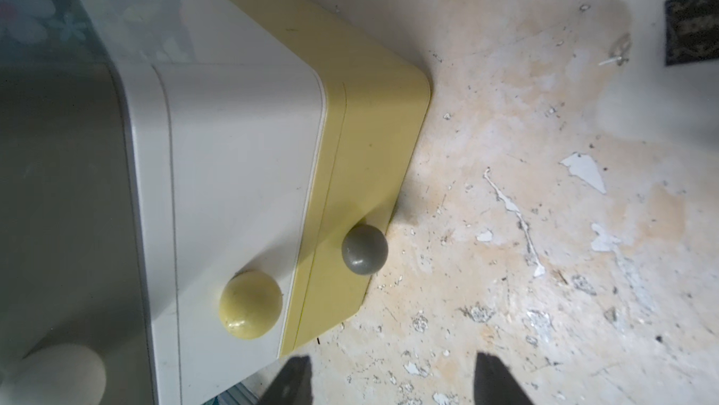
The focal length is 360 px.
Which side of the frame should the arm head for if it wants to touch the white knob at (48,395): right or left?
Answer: Left.
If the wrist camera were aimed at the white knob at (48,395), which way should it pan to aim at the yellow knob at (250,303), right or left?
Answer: Right.
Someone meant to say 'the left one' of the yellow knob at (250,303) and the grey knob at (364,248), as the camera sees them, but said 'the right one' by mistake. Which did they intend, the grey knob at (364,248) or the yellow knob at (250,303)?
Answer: The yellow knob.
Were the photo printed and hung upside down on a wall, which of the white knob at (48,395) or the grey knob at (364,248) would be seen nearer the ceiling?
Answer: The white knob.
